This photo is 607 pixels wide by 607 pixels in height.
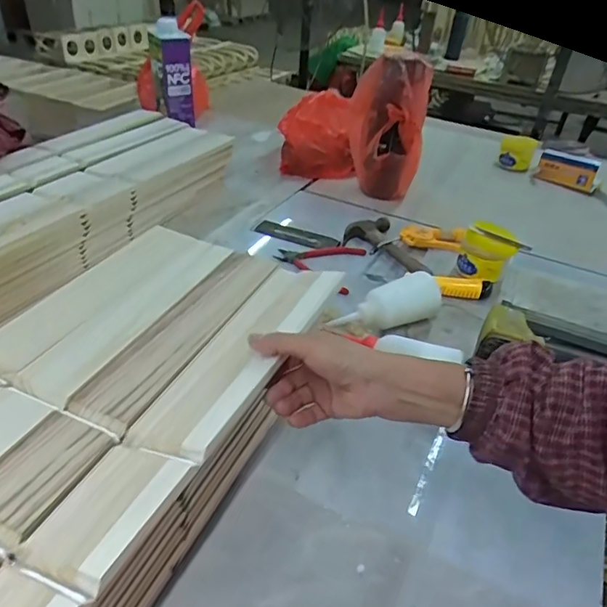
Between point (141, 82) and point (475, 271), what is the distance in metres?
0.92

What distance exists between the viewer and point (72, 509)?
0.34 metres

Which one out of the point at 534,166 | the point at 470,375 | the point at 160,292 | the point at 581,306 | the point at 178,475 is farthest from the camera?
the point at 534,166

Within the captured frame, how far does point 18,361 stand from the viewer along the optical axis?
434 millimetres

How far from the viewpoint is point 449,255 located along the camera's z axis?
2.792ft

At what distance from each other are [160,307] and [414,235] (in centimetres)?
48.1

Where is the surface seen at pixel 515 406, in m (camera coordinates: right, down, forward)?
(0.150, 0.073, 0.357)

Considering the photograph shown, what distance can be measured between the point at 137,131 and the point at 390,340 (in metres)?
0.81

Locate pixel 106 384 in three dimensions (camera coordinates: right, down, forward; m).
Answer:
(-0.165, 0.068, 0.422)

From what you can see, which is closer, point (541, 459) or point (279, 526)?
point (541, 459)

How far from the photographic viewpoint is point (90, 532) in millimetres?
323

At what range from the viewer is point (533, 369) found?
0.38 m

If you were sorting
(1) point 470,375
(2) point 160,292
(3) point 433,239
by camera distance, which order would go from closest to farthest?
(1) point 470,375
(2) point 160,292
(3) point 433,239

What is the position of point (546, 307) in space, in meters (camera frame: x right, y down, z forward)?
(0.364, 0.006, 0.756)

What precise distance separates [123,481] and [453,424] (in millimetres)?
248

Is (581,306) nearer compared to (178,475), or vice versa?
(178,475)

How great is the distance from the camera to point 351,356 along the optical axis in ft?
1.32

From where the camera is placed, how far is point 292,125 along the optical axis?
1024 mm

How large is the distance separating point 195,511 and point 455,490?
0.809 feet

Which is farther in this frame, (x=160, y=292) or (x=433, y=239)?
(x=433, y=239)

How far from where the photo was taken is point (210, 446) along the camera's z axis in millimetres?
360

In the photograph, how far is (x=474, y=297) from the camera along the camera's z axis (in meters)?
0.74

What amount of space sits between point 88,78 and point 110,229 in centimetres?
119.9
